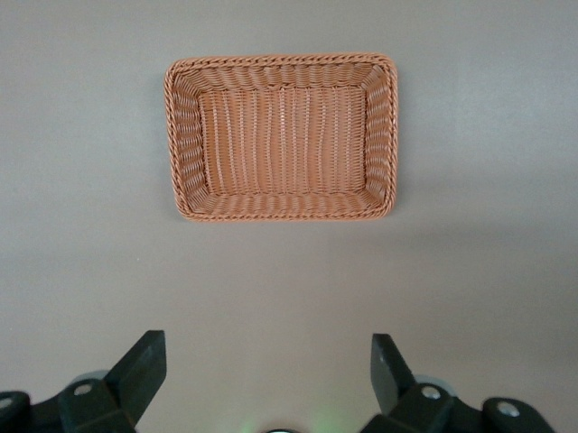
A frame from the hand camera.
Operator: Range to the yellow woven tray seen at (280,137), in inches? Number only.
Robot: 23.1
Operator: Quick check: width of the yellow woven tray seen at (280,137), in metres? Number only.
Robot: 0.244
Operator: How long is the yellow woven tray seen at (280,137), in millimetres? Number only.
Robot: 344
